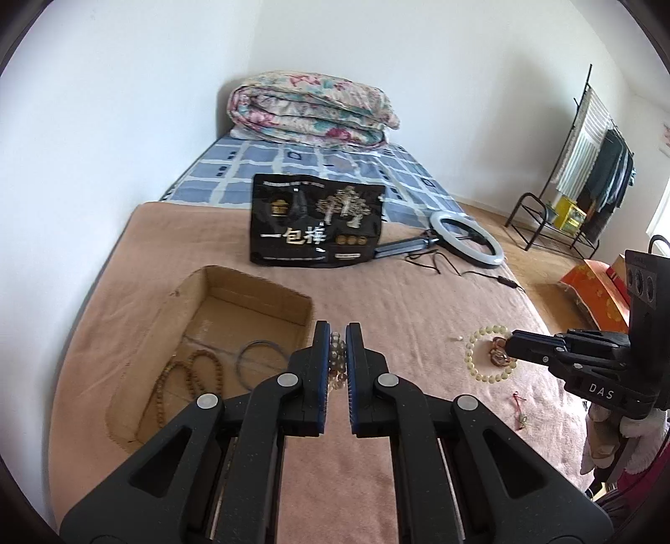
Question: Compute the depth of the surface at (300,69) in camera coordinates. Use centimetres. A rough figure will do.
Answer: 116 cm.

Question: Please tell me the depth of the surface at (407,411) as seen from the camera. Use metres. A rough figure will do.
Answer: 0.06 m.

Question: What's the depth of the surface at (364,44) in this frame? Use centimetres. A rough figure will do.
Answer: The depth is 109 cm.

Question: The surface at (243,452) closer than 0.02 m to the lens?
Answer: Nope.

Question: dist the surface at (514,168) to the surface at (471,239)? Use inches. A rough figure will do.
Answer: approx 65 in

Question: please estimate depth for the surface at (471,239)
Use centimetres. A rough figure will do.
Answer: 71 cm or so.

